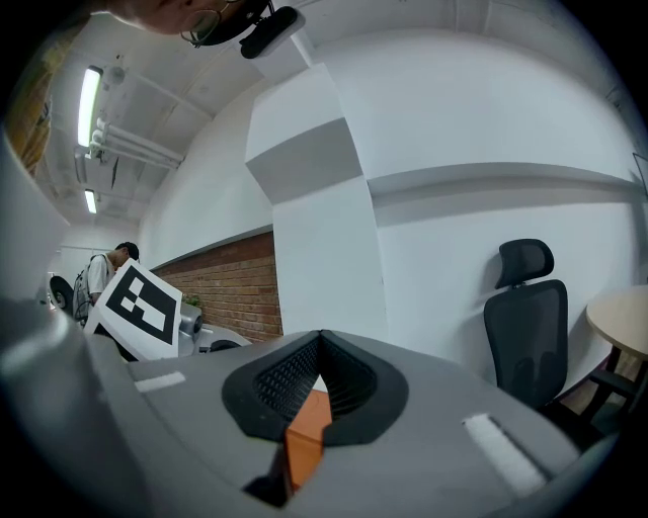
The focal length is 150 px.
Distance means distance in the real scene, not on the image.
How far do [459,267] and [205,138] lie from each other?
242.2 cm

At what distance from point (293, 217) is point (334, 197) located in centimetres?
18.1

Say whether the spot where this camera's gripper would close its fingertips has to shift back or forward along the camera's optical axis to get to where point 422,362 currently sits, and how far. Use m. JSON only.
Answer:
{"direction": "back", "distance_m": 0.052}

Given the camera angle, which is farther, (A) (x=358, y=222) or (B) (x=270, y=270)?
(B) (x=270, y=270)

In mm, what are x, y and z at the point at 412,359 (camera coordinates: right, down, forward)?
(42, 50, 59)

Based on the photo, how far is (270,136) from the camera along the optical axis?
46.0cm

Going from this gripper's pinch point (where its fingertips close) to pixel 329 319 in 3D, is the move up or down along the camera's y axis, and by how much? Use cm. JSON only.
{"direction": "down", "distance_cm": 17.4}

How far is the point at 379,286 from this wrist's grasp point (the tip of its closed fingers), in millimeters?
396

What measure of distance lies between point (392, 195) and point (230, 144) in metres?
1.245

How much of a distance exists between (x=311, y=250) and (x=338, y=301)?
0.679ft

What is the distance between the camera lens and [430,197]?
1.838 ft

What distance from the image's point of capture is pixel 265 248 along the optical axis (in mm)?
870

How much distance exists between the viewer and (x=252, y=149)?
489 mm

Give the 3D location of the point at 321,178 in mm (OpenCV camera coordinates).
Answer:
(-16, -280, 521)

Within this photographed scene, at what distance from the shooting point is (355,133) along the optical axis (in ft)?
1.720

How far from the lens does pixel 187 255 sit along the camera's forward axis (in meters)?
1.113

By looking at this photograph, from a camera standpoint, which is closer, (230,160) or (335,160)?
(335,160)

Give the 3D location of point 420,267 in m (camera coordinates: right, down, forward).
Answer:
(0.391, 0.052, 0.569)

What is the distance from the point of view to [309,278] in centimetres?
54.9

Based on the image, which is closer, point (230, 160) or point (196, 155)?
point (230, 160)

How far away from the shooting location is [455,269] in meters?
0.514

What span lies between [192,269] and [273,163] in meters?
1.407

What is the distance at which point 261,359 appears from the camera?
6.2 centimetres

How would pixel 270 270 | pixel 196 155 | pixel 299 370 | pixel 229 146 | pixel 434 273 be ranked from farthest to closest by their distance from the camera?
pixel 196 155
pixel 229 146
pixel 270 270
pixel 434 273
pixel 299 370

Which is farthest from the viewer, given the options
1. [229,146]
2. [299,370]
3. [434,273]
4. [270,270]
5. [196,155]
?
[196,155]

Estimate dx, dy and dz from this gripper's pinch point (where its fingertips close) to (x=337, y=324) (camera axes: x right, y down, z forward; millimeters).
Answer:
(48, 188, 396)

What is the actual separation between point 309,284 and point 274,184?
1.363ft
